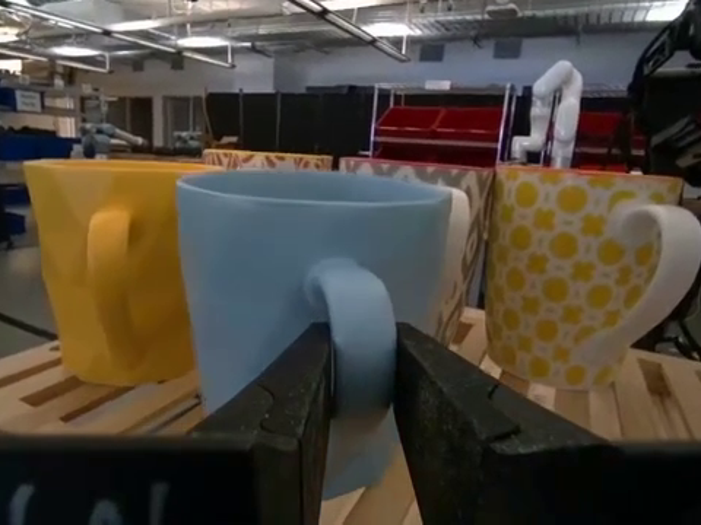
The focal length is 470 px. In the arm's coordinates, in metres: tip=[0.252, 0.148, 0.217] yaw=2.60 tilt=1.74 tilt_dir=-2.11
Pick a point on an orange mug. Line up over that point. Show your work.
Orange mug: at (104, 270)
Spot straight below the gripper: (368, 349)
Error right in the picture ~ -0.088 m
Error up in the picture ~ 0.059 m
Picture right, in the arm's axes = (cos(yaw), sin(yaw)) = (cos(2.60), sin(2.60)) = (-0.857, 0.516)
Picture up, in the arm's axes = (-sin(yaw), cos(yaw)) = (-0.516, -0.857)
Move = error right * picture right + error up * picture up = -0.088 * (-0.857, 0.516) + 0.059 * (-0.516, -0.857) = (0.045, -0.096) m
New position = tip + move = (0.252, 0.148) + (0.045, -0.096) = (0.297, 0.052) m
Distance to move = sqrt(0.045**2 + (-0.096)**2) = 0.106 m
Already lined up (within 0.02 m)? 0.106 >= 0.02, so no
